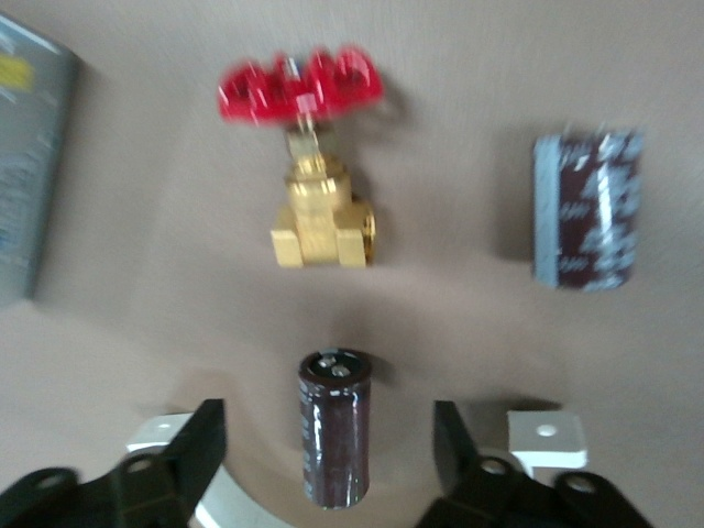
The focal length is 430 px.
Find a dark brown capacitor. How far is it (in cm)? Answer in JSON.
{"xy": [333, 374], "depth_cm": 17.1}
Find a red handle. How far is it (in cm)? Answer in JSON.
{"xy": [328, 87], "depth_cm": 11.6}
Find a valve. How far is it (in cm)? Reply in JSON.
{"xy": [326, 226], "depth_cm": 14.9}
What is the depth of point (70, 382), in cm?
23.5
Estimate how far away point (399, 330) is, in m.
0.180
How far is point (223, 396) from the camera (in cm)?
21.3
